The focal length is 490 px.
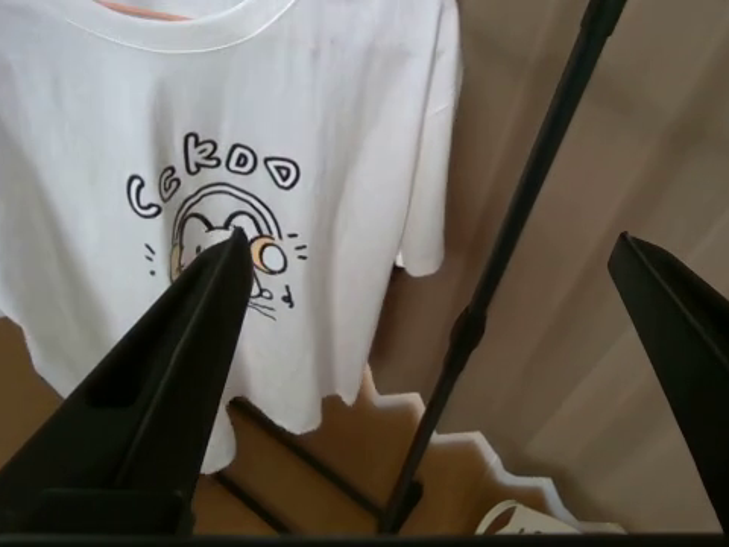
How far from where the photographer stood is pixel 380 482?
1178 millimetres

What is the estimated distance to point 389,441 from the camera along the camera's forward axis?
4.130 feet

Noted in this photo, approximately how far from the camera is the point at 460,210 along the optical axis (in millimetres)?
945

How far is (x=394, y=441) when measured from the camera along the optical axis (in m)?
1.260

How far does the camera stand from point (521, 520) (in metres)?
1.026

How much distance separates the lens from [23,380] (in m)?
1.167

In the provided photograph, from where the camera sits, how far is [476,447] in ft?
4.266
